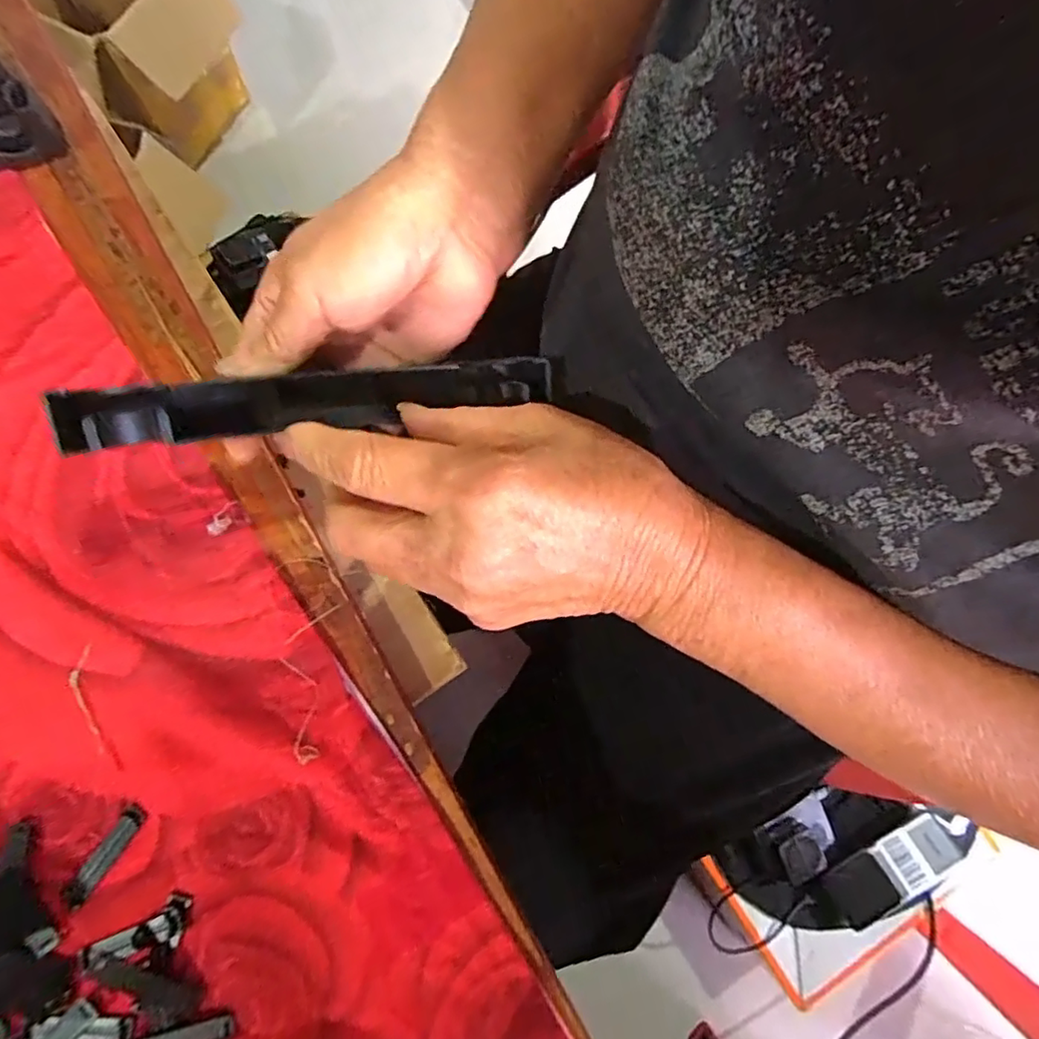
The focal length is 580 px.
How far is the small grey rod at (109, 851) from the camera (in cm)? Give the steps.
Edges: (142, 808), (66, 907)
True size ≈ 5.7 cm
Size in pixels = √((142 - 66)² + (907 - 808)²) = 125 px
Distance = focal length × true size / size in pixels = 580 × 5.7 / 125 = 26.4 cm
